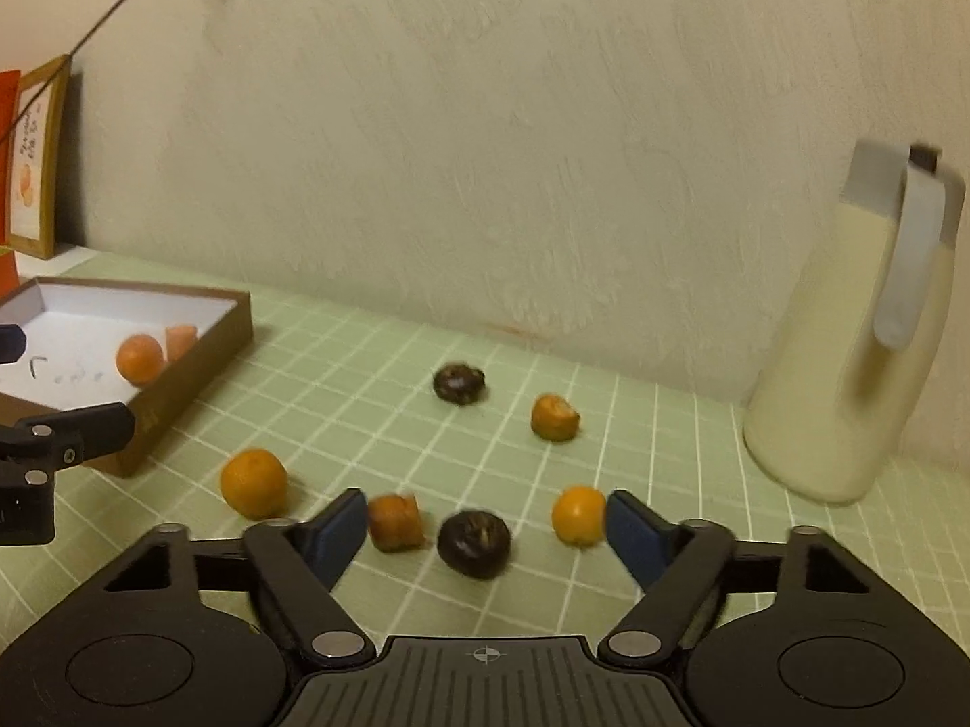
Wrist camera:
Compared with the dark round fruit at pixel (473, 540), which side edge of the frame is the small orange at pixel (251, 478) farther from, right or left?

right

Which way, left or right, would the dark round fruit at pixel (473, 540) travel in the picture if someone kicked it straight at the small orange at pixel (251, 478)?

left

